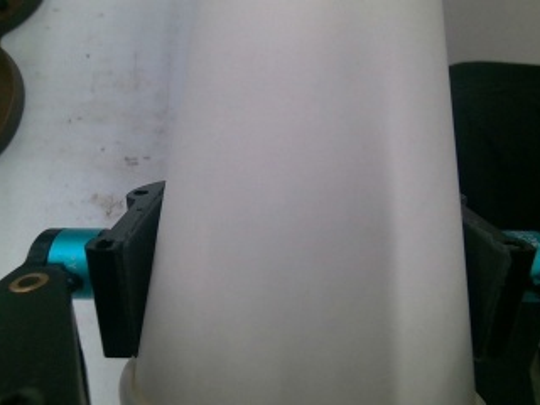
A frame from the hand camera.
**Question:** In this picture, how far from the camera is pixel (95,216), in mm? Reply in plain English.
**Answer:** Looking through the camera, pixel (95,216) is about 221 millimeters away.

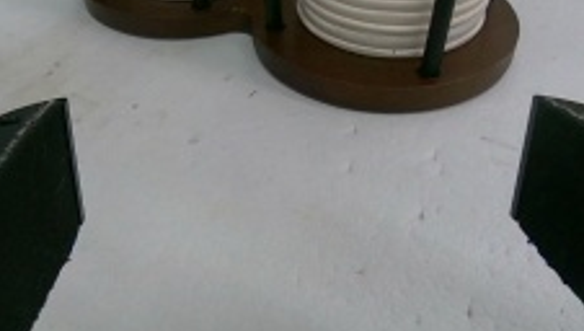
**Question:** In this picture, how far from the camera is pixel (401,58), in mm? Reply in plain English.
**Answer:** Looking through the camera, pixel (401,58) is about 207 millimeters away.

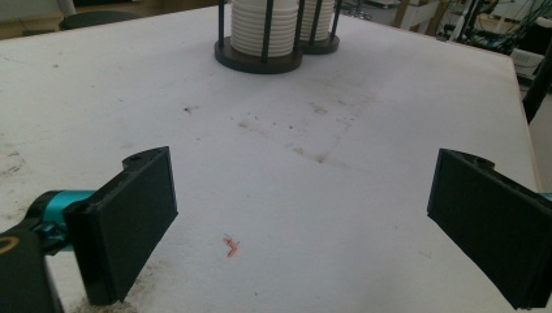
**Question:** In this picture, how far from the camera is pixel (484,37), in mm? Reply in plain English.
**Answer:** Looking through the camera, pixel (484,37) is about 2164 millimeters away.

